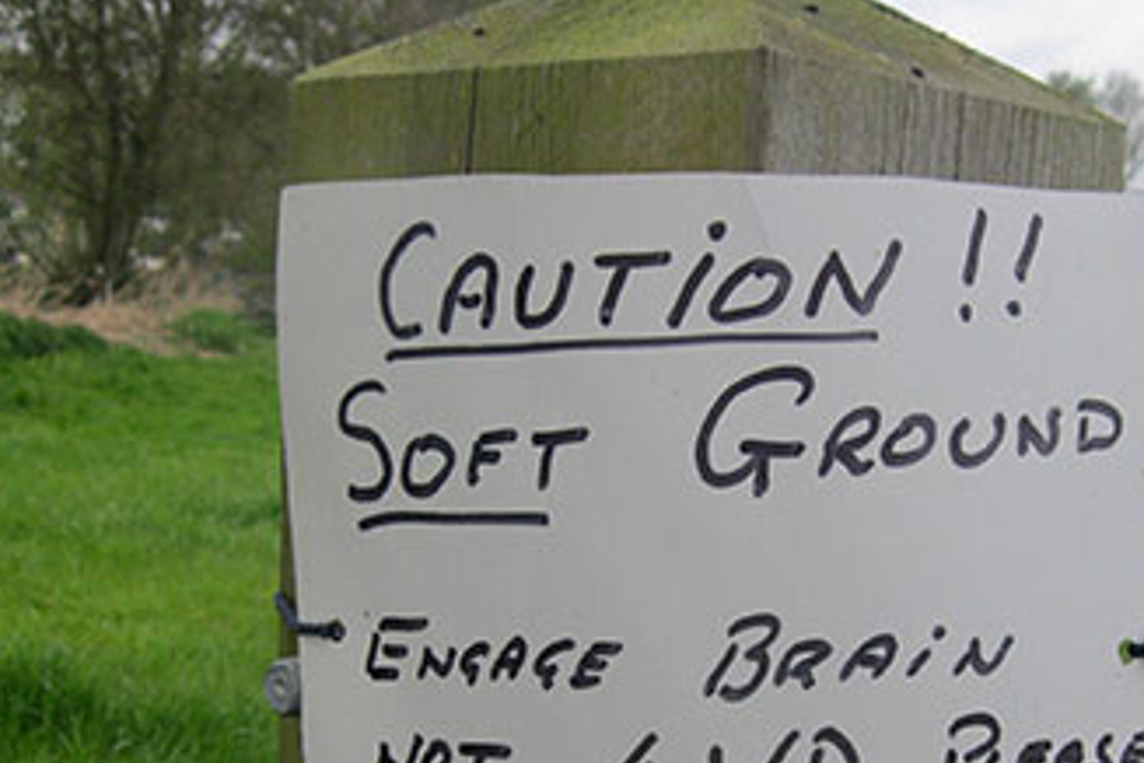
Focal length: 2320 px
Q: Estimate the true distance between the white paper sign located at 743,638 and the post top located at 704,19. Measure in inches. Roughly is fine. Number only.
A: 5
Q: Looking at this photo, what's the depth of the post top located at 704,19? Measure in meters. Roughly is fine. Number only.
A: 0.52
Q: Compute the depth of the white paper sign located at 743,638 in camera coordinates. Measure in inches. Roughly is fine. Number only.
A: 20
